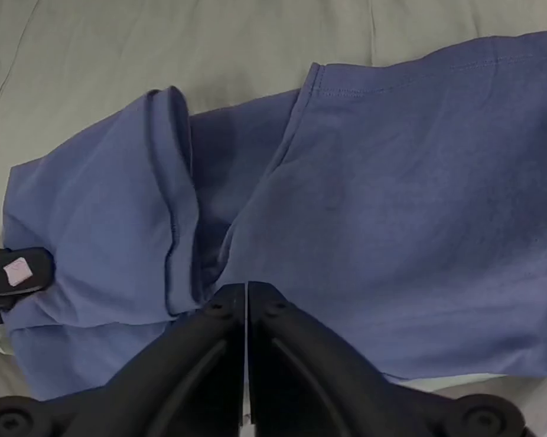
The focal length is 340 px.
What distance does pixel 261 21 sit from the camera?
220 millimetres

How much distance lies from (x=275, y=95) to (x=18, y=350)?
284mm

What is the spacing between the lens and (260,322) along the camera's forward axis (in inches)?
3.45

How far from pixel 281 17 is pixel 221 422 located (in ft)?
0.80

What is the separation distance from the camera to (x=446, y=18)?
0.584 ft

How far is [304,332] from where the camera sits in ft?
0.27

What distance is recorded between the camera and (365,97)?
18.1 cm

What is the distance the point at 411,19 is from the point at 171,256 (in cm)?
21.4

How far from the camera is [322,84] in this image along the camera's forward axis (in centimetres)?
18.8

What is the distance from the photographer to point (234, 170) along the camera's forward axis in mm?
198

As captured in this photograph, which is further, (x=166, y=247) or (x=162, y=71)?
(x=162, y=71)

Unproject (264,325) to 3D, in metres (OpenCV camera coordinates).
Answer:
(-0.002, 0.028, 0.086)

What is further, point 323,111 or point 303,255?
point 323,111

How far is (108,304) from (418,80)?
231 mm

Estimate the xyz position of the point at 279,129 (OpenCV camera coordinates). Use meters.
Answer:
(0.004, -0.052, 0.194)

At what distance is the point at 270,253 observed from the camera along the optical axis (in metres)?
0.17

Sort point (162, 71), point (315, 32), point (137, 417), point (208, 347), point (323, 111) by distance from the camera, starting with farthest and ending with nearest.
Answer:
point (162, 71)
point (315, 32)
point (323, 111)
point (208, 347)
point (137, 417)

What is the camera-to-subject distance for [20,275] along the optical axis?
20.7 cm

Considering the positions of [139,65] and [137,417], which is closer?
[137,417]

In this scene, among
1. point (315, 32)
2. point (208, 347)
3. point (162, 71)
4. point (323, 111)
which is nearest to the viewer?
point (208, 347)

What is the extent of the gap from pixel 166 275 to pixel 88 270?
6.1 cm

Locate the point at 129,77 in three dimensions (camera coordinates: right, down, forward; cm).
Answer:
(-12.4, -11.9, 25.3)

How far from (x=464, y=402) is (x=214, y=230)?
15.5 cm
